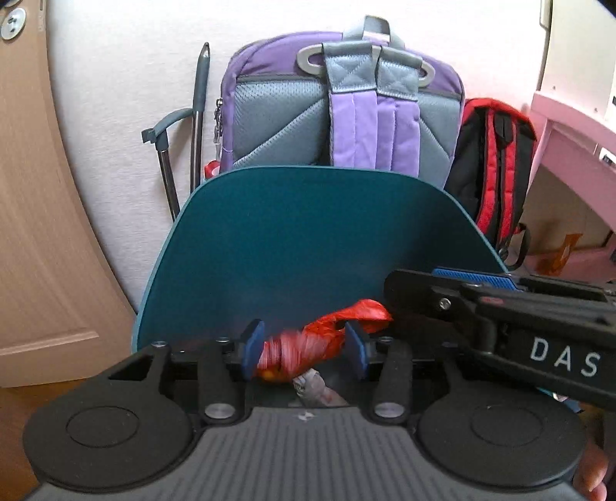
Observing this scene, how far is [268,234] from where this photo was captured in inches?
11.16

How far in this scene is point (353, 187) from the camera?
266 mm

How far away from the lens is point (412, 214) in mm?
270

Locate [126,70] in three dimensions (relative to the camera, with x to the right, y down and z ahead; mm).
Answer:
(-300, -310, 339)

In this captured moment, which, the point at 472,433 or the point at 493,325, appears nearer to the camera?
the point at 472,433

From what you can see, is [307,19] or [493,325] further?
[307,19]

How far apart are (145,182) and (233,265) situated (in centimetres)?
35.1

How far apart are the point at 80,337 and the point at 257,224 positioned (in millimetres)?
672

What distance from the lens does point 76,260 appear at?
1.468 feet

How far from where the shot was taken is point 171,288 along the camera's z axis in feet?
0.549

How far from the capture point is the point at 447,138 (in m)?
0.315

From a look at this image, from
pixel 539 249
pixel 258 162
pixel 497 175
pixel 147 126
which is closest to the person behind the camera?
pixel 258 162

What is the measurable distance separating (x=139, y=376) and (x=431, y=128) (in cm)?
35.4

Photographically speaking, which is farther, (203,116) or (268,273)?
(203,116)

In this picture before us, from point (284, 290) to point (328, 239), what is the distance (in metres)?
0.080

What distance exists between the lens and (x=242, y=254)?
0.284 m

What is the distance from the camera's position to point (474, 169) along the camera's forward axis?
46.8 cm

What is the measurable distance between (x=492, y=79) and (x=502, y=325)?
2.006 ft

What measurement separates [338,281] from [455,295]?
0.778 feet

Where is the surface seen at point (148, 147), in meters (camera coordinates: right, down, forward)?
(-0.286, -0.198, 0.444)

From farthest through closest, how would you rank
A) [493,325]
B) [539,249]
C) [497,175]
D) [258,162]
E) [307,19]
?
[539,249] > [497,175] > [307,19] > [258,162] > [493,325]

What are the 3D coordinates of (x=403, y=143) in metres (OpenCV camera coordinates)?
(0.107, -0.122, 0.286)

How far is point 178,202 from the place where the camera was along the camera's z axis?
487mm
